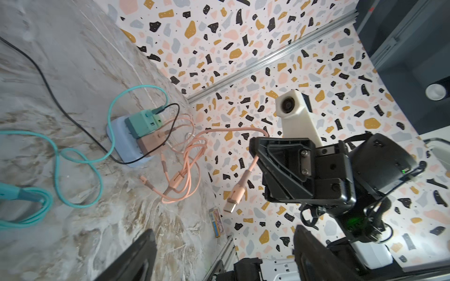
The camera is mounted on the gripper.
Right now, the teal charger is 27.2 cm from the gripper tips.
